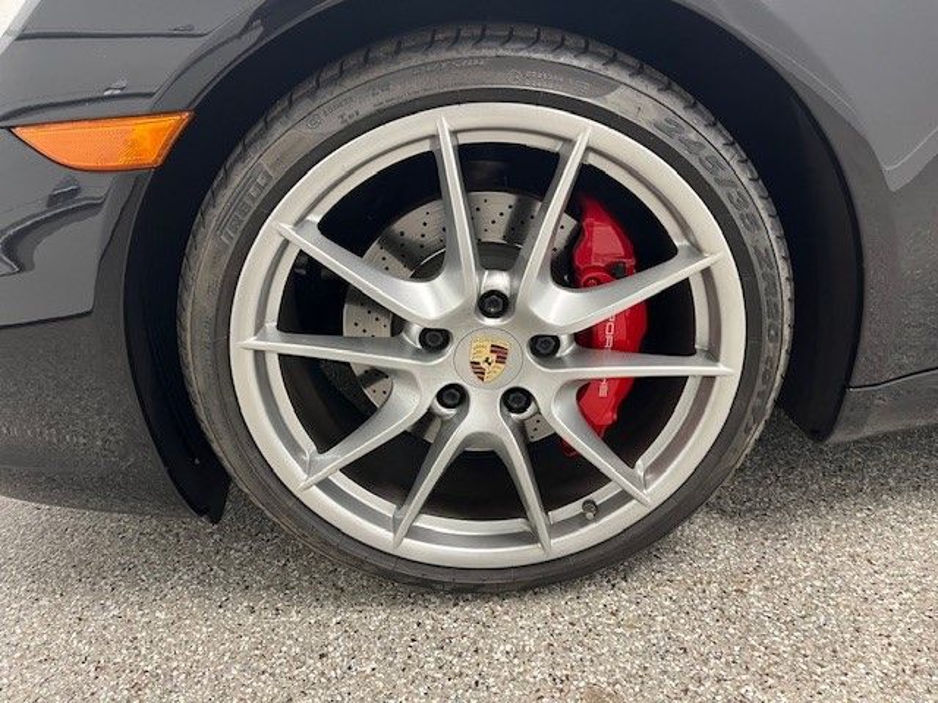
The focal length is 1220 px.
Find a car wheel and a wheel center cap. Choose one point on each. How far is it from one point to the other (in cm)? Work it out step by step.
Car wheel: at (487, 306), depth ~ 131.8 cm
Wheel center cap: at (488, 359), depth ~ 133.7 cm
Offset in the image plane ~ 5.7 cm
Depth offset = 133.7 - 131.8 = 1.9 cm
Straight-line distance = sqrt(offset in the image plane**2 + depth offset**2) = sqrt(5.7**2 + 1.9**2) = 6.0 cm
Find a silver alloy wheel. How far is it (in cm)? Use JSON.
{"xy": [507, 333], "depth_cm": 132.2}
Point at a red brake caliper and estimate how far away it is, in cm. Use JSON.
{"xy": [614, 331], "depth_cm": 143.8}
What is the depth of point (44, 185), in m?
1.217
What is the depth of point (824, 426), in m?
1.434
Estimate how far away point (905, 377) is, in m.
1.381
